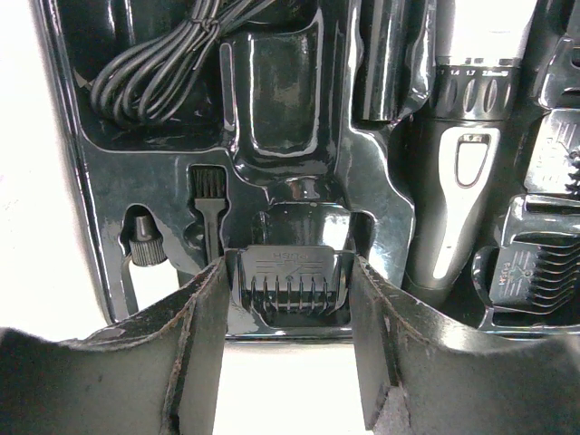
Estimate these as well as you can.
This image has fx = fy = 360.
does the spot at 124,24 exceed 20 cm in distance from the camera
No.
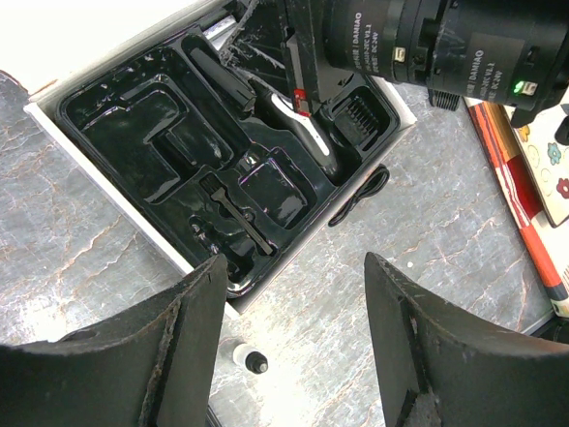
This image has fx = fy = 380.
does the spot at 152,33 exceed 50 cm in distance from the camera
No.
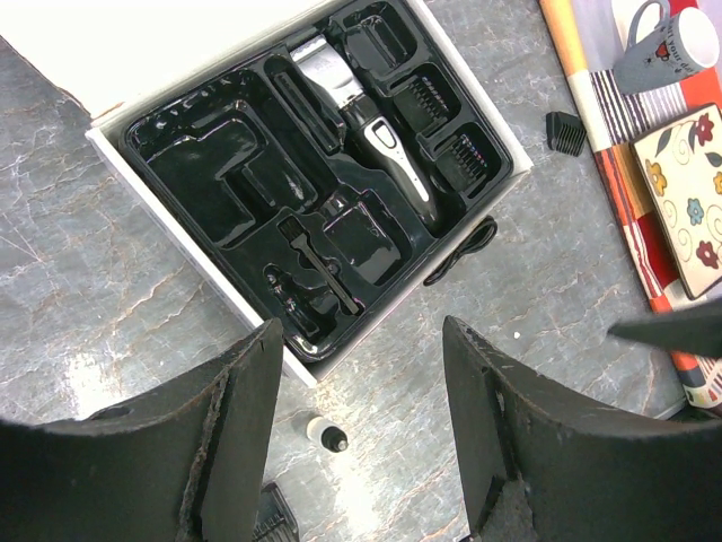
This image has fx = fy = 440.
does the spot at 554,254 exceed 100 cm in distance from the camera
No.
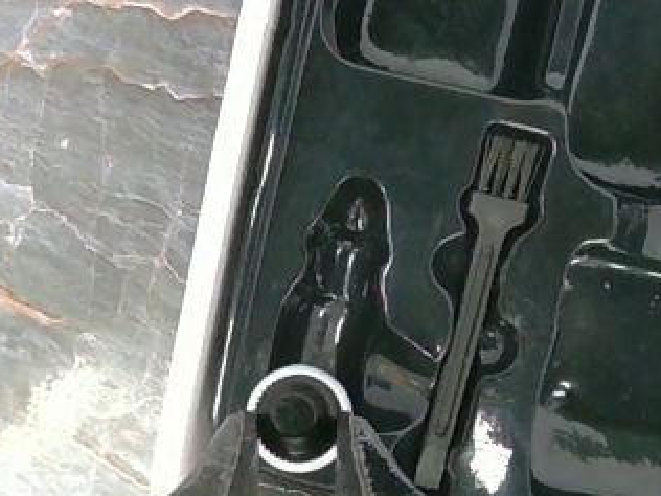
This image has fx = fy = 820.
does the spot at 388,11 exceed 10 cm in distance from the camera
Yes.
